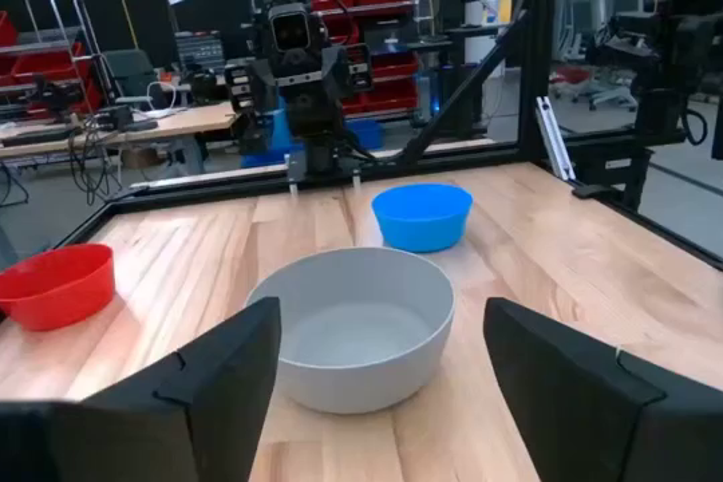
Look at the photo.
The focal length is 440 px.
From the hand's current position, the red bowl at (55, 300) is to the left.
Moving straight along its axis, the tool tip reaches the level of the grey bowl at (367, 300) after 25.8 cm.
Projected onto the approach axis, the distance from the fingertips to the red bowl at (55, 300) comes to 28.1 cm.
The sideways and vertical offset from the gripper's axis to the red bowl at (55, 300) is 29.8 cm left and 14.0 cm down.
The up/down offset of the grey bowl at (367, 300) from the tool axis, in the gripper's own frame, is 12.6 cm down.
